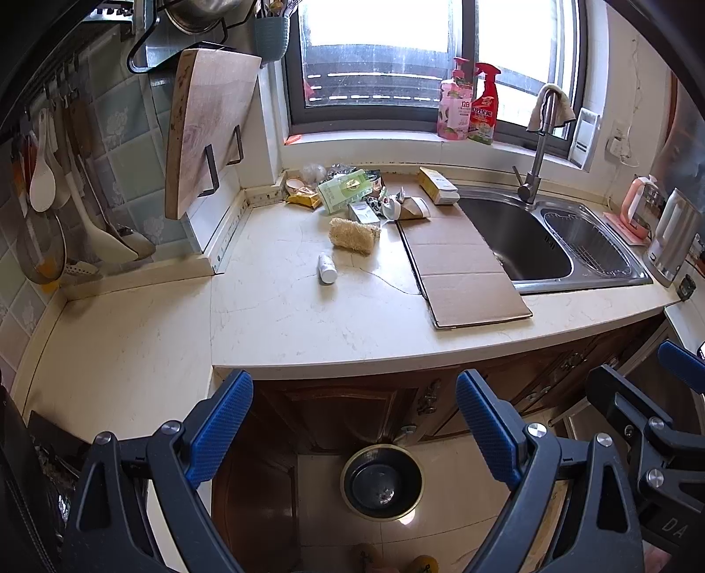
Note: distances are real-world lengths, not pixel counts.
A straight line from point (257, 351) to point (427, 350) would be 22 centimetres long.
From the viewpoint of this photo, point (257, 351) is 33 centimetres away.
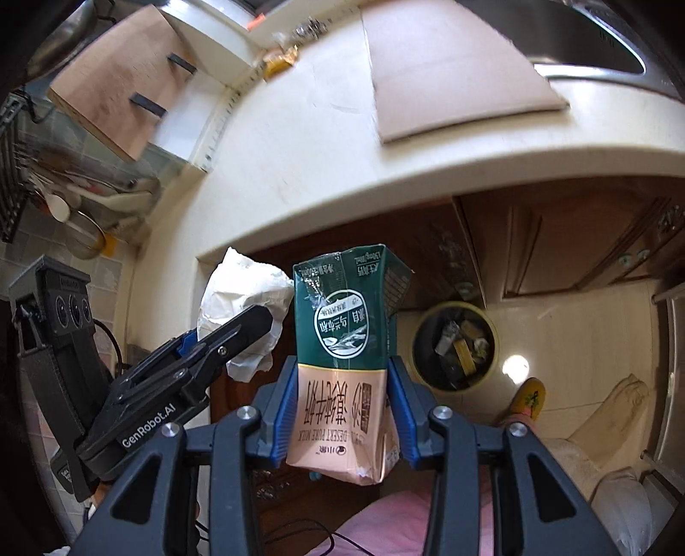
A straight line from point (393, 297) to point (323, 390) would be 5 centimetres long.
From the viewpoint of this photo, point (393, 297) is 12 centimetres away.
